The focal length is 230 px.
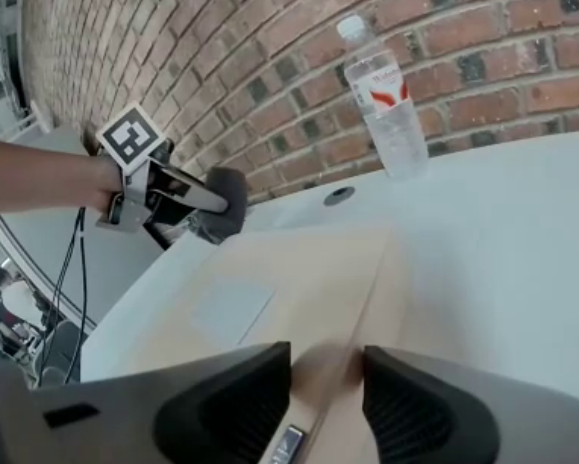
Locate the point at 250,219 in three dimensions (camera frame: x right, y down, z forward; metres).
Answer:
(-0.093, -0.031, 0.555)

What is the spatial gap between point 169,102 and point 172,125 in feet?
0.224

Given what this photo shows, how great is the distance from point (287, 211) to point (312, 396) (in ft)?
1.264

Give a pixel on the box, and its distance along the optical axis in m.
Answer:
(276,288), 0.152 m

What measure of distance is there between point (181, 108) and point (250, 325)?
0.618 m

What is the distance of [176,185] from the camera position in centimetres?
29.5

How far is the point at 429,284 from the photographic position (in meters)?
0.164

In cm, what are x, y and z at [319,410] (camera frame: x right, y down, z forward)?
(1.2, 8.6, 9.4)

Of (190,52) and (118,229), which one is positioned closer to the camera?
(118,229)

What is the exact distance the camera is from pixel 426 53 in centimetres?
24.1

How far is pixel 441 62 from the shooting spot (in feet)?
0.780

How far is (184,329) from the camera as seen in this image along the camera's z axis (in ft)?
0.555

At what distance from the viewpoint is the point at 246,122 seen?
0.485 metres

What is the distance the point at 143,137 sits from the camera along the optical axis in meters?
0.248

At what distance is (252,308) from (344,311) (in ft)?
0.207

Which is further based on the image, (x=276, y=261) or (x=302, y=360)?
(x=276, y=261)

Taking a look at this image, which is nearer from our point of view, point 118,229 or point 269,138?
point 118,229

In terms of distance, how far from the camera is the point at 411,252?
0.660ft
